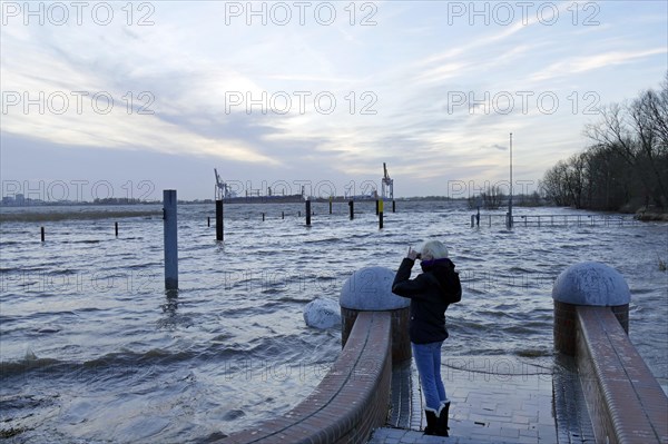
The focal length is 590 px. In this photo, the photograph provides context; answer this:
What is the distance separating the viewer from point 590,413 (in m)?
5.51

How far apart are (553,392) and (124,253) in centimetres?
2737

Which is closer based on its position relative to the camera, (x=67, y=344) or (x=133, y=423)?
(x=133, y=423)

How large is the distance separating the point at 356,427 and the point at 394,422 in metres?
1.35

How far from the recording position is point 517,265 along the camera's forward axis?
2117 cm

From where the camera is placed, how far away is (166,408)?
6.97m

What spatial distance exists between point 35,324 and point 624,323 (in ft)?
35.4

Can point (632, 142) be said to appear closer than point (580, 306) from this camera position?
No

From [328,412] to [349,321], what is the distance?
329 cm

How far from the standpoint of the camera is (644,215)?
62.7 metres

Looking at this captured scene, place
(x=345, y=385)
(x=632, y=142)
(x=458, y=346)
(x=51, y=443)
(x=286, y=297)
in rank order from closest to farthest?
(x=345, y=385)
(x=51, y=443)
(x=458, y=346)
(x=286, y=297)
(x=632, y=142)

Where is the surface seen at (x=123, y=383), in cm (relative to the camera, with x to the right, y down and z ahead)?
(-289, 221, 807)

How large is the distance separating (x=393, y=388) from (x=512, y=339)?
154 inches

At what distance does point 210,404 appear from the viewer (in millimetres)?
7035

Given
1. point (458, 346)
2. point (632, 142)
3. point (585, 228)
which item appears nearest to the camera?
point (458, 346)

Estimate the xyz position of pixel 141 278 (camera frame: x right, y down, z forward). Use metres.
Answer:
(-6.30, 1.86, 19.34)

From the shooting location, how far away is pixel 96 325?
11859 mm

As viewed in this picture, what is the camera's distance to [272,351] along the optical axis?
31.2 ft

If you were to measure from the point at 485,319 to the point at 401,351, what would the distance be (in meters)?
4.50

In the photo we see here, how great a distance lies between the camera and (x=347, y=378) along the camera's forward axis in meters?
4.98

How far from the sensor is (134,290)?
16688 mm

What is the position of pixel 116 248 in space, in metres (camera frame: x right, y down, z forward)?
(-12.42, 1.52, 33.66)

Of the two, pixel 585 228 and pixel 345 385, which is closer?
pixel 345 385
